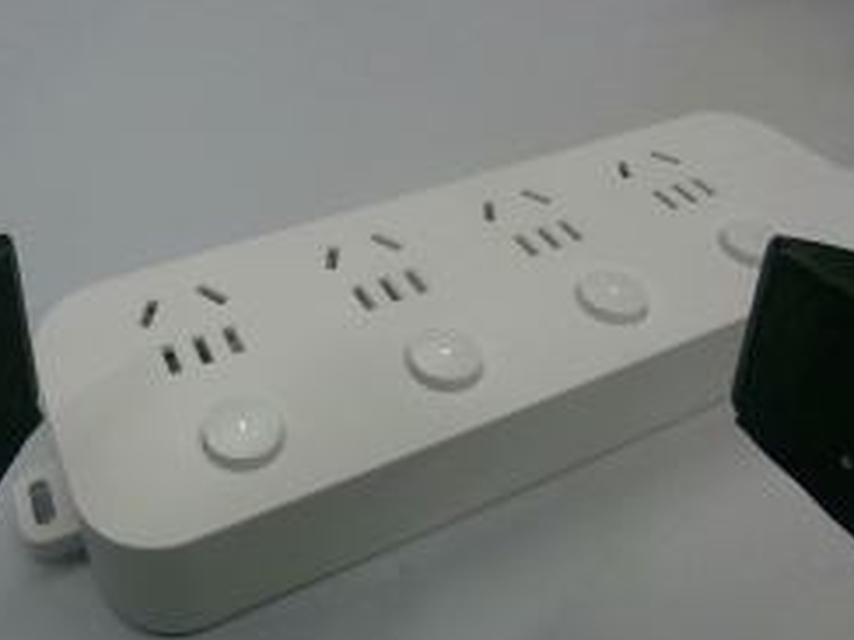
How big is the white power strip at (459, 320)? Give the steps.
Real size ~ 21.5 cm
Endpoints: (19, 513), (824, 161)
Size in the image = sqrt((824 - 19)**2 + (513 - 161)**2) = 879 px
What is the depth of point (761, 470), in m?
0.166
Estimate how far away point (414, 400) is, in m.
0.142
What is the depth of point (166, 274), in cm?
16.6
